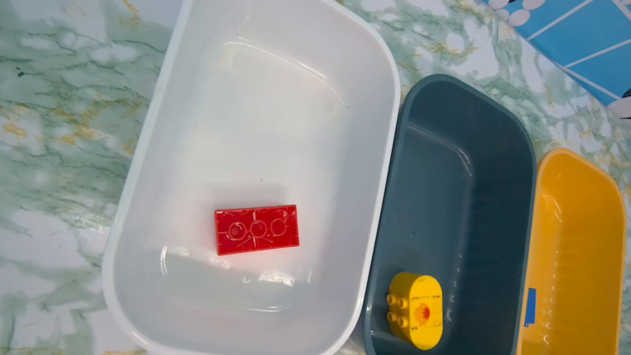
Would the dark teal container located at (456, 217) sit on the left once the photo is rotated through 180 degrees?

yes

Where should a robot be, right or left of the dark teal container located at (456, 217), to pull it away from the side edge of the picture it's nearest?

left

